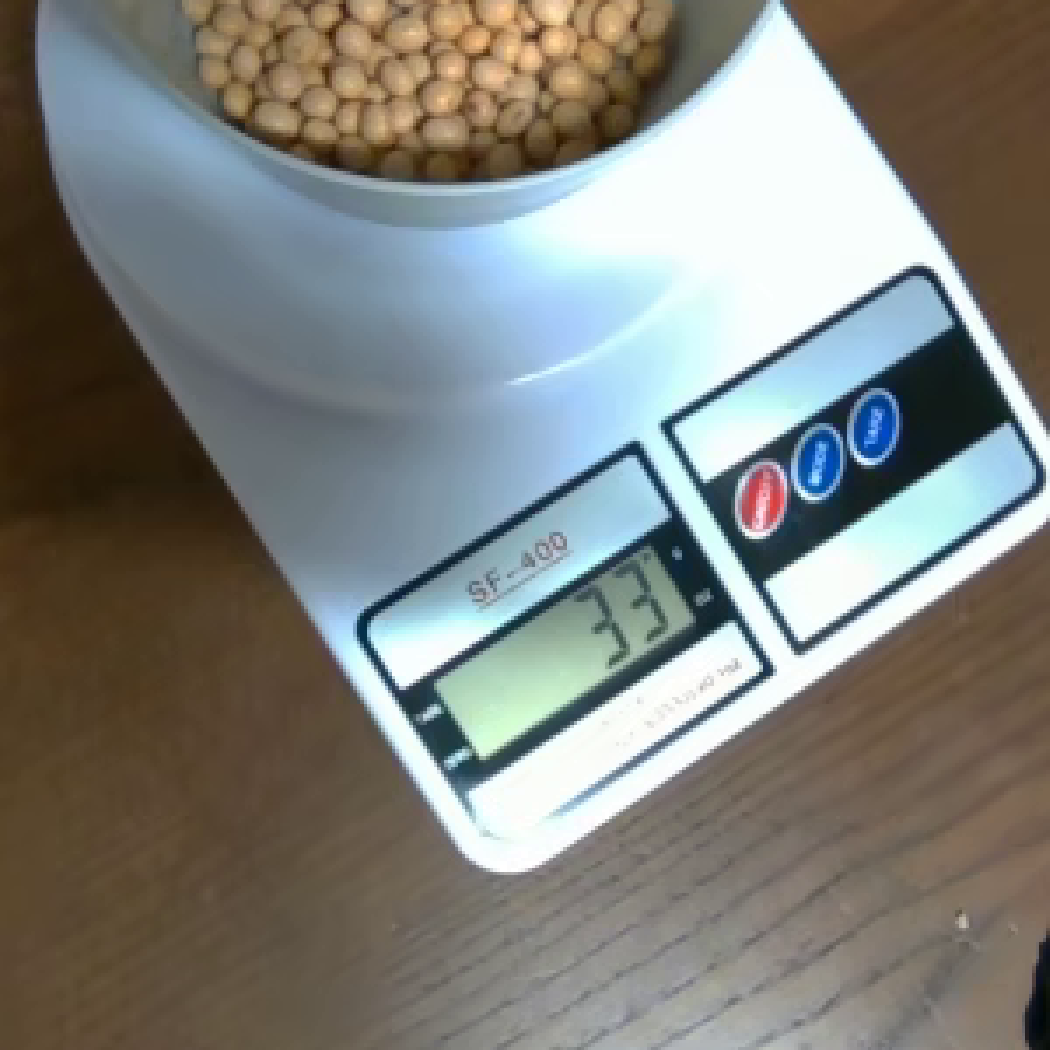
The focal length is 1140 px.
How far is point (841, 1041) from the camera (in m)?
0.239
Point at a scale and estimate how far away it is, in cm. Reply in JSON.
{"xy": [624, 432], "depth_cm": 22.8}
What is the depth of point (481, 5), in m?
0.200
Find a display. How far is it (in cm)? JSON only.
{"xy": [617, 617], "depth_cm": 22.7}
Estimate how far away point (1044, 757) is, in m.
0.249
